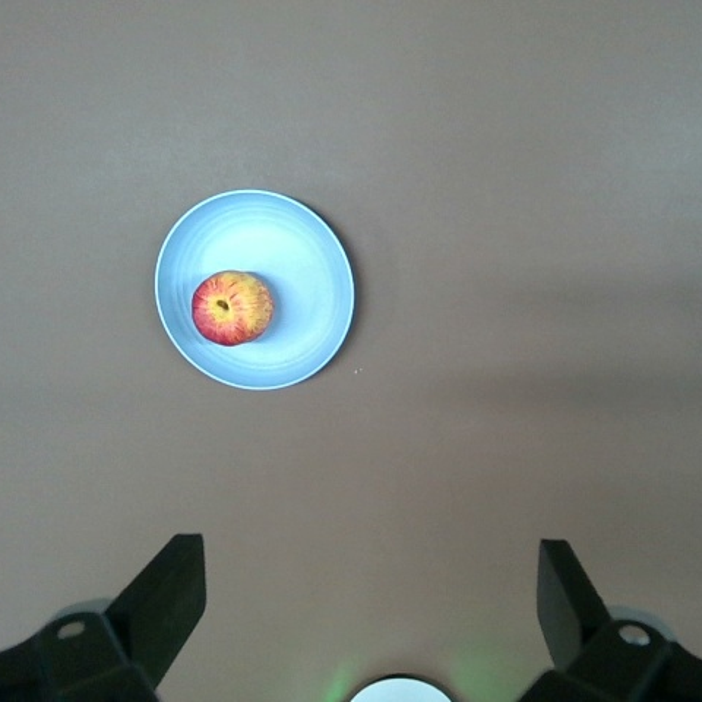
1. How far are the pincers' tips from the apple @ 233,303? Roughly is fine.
0.41 m
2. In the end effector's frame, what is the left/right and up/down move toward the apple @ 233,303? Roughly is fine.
left: 0.15 m / up: 0.08 m
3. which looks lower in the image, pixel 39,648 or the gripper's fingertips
pixel 39,648
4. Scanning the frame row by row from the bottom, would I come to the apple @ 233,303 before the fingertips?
no
